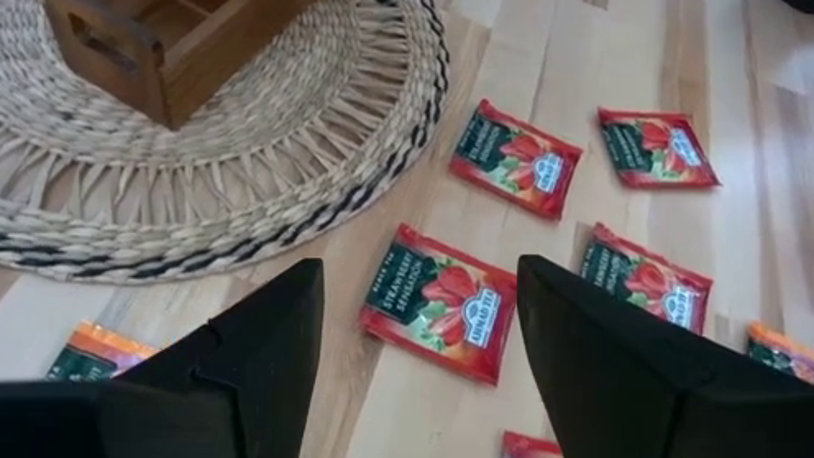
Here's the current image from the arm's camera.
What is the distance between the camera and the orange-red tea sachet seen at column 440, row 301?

28.0 cm

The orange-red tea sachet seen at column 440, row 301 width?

7.5 cm

